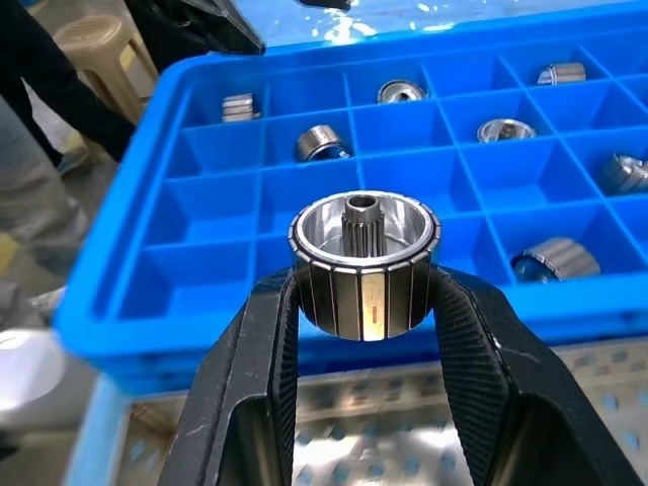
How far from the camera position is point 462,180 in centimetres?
20.6

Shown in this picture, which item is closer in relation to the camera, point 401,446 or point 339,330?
point 339,330

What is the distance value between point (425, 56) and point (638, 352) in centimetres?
19.9

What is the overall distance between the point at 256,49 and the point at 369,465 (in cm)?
23.0

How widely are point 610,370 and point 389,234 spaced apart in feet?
0.372

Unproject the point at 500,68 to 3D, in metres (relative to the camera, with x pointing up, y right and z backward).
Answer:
(0.114, 0.118, -0.256)

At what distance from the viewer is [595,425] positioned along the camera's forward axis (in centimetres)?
5.6

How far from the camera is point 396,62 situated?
255mm

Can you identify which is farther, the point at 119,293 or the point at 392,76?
the point at 392,76

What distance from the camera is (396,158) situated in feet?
0.690

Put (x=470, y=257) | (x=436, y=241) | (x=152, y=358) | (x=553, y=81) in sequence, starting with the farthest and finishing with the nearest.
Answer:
(x=553, y=81)
(x=470, y=257)
(x=152, y=358)
(x=436, y=241)

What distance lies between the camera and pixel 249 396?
0.195 feet

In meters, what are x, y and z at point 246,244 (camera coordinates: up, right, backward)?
(0.000, -0.033, -0.185)

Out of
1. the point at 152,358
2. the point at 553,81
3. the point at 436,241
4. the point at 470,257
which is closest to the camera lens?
the point at 436,241

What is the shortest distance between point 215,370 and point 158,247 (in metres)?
0.131

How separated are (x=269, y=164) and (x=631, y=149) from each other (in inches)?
7.85

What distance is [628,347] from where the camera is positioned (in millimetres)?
147

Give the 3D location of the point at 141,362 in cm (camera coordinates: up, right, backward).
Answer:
(-4.2, -6.3, -14.2)

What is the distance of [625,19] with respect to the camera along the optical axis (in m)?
0.244

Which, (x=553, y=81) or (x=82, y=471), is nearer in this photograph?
(x=82, y=471)

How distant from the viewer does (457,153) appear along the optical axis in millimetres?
208

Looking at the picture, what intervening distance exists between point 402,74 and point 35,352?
0.367 m

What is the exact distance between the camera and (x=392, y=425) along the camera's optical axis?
15.9cm
